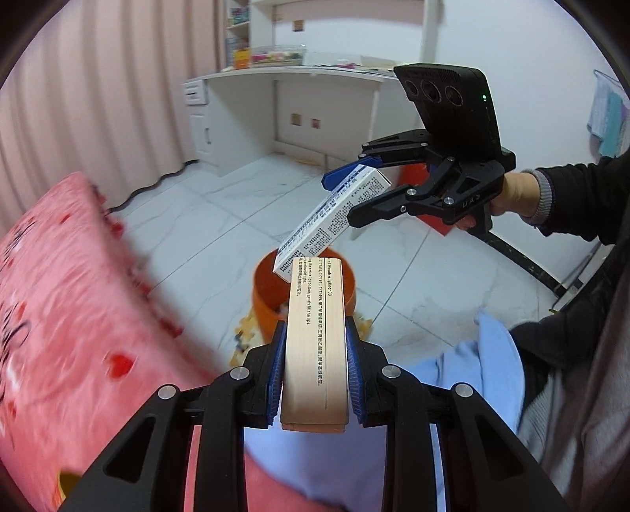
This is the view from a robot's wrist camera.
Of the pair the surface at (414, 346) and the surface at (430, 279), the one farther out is the surface at (430, 279).
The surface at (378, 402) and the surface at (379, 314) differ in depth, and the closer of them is the surface at (378, 402).
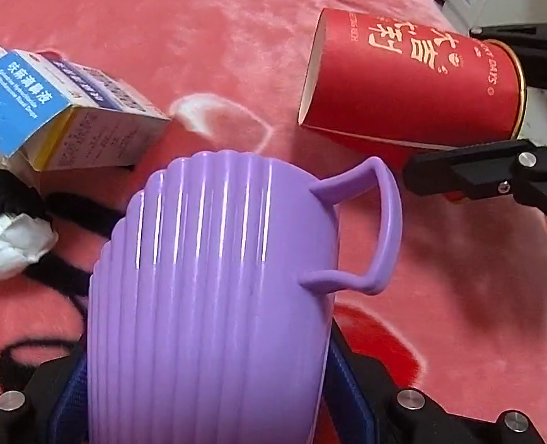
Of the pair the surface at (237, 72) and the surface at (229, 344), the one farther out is the surface at (237, 72).
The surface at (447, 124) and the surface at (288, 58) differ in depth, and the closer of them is the surface at (447, 124).
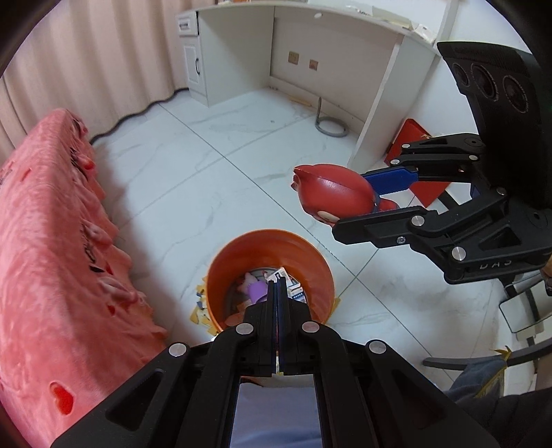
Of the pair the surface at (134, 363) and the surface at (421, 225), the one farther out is the surface at (134, 363).
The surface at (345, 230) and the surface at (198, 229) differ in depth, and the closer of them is the surface at (345, 230).
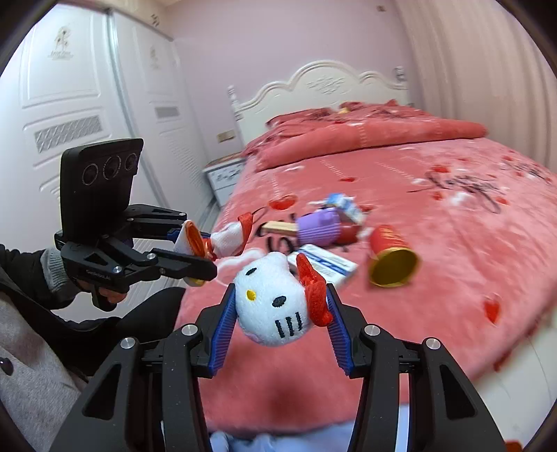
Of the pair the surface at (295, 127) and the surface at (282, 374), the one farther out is the surface at (295, 127).
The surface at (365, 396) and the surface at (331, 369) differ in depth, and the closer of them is the surface at (365, 396).
